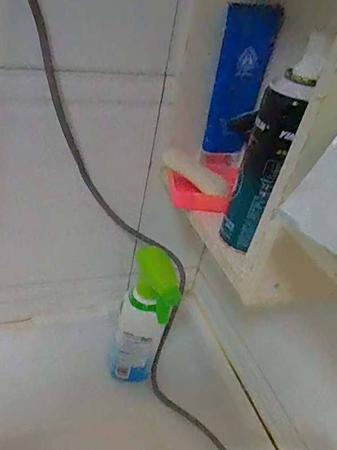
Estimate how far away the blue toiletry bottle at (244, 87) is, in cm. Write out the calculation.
Edge pixels: (257, 3), (229, 154)
Real size ≈ 17.3 cm
Size in the image = sqrt((257 - 229)^2 + (154 - 3)^2) = 154 px
Focal length ≈ 400 px
Distance from the camera = focal length * real size / size in the image = 400 * 17.3 / 154 = 44.9 cm
